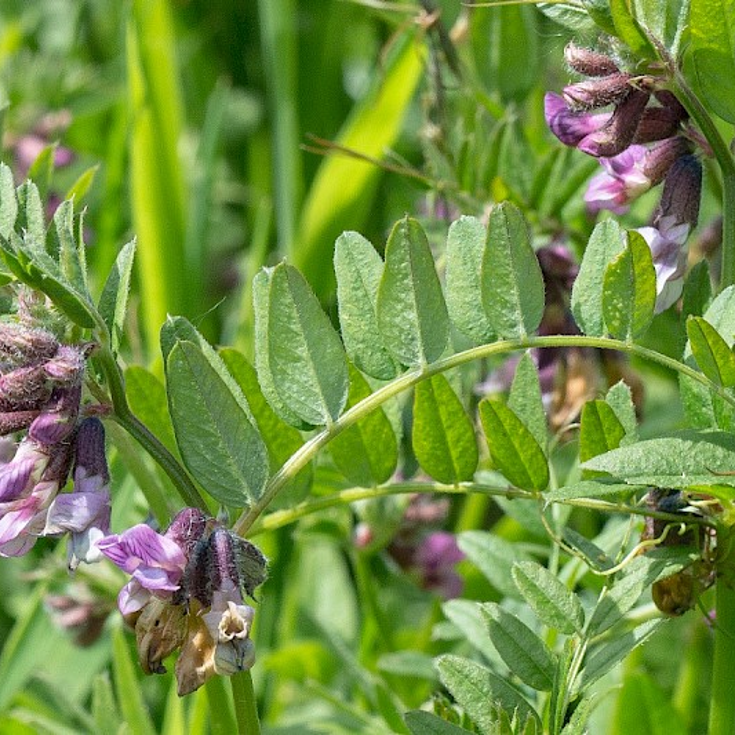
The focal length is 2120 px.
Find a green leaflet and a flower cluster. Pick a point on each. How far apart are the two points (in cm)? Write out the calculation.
Green leaflet: at (691, 461), depth ≈ 22.7 cm
Flower cluster: at (633, 155), depth ≈ 25.4 cm
Offset in the image plane ≈ 3.5 cm
Depth offset = 25.4 − 22.7 = 2.7 cm
Total distance = √(offset in the image plane² + depth offset²) = √(3.5² + 2.7²) = 4.4 cm
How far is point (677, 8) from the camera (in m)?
0.238
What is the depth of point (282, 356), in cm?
24.6
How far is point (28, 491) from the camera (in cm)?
23.6
